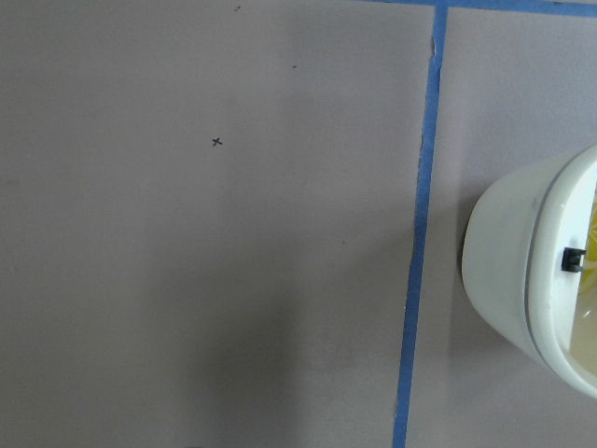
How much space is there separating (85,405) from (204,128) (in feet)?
0.814

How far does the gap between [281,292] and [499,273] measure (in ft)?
0.542

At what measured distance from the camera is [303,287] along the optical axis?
1.132ft

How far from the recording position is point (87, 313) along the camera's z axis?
35.4 cm

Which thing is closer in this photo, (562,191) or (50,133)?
(562,191)

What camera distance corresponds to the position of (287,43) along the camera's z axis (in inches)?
13.52

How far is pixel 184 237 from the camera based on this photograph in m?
0.349

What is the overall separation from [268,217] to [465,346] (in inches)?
7.33

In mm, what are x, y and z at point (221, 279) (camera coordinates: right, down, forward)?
(-63, 46, 348)

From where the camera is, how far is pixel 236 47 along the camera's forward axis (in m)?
0.345

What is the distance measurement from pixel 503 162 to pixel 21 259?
1.300 feet

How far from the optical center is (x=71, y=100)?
35.2 centimetres

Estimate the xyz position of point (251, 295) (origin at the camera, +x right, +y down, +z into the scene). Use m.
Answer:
(-0.039, 0.059, 0.347)

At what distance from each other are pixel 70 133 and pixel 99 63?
0.203 ft

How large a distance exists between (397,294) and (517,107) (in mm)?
173

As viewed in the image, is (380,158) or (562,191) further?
(380,158)

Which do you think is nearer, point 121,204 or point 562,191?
point 562,191

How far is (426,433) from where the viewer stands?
342 millimetres

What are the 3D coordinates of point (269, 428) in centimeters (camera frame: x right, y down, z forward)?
(-2.5, 16.6, 34.8)

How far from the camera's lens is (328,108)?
342mm

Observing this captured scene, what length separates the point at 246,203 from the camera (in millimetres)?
347
